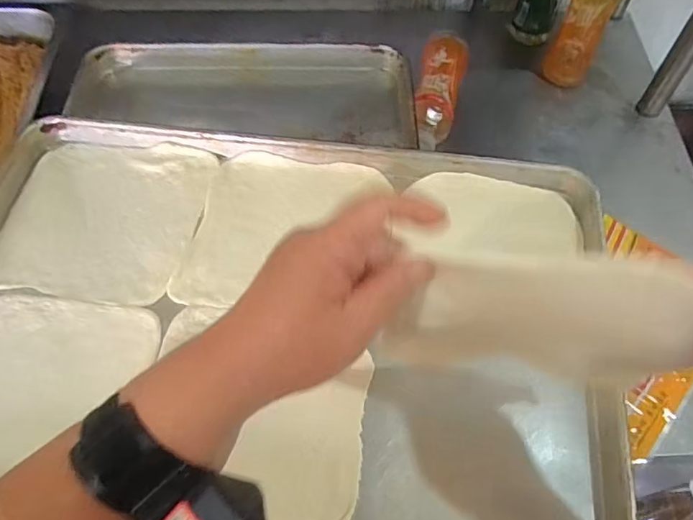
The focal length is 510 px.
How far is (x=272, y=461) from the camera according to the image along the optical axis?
40.2 centimetres

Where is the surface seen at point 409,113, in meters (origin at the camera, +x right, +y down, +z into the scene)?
(0.075, -0.166, 0.630)

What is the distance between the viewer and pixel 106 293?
1.605ft

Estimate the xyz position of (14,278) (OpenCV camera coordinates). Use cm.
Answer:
(-31.4, 2.1, 50.3)

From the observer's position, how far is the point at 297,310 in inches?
8.82

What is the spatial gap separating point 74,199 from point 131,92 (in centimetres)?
20.1

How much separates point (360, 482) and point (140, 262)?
296 millimetres

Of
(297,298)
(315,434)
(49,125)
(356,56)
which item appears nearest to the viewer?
(297,298)

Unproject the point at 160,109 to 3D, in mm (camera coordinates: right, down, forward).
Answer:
(-230, -181, 685)

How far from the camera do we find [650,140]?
2.599 feet

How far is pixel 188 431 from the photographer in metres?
0.227

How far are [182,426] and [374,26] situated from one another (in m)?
0.952

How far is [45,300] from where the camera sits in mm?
487

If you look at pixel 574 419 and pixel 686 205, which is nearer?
pixel 574 419

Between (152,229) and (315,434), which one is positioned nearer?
(315,434)

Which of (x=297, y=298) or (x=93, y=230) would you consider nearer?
(x=297, y=298)

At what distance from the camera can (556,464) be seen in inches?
15.86

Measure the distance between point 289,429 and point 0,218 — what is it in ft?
1.208

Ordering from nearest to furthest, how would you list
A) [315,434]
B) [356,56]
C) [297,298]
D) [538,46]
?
[297,298]
[315,434]
[356,56]
[538,46]

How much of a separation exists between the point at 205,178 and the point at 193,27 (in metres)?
0.583

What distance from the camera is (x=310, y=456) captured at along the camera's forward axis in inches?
15.87

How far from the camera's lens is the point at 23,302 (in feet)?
1.600

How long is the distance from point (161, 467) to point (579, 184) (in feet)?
1.553
